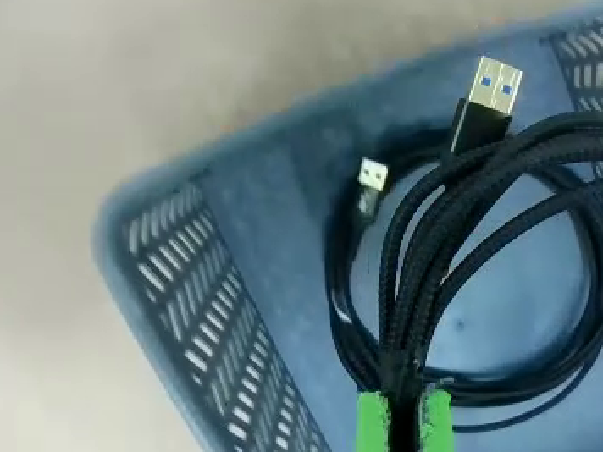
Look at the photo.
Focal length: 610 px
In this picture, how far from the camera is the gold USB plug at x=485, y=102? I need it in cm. 14.1 cm
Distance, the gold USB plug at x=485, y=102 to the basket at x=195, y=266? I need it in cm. 16.4 cm
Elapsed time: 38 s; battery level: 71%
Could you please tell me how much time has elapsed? The elapsed time is 38 seconds.
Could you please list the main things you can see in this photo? Black cables, blue basket, green gripper tips
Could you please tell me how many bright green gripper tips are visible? Two green tips
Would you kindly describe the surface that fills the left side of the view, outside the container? It is a plain, pale beige surface that looks blurry.
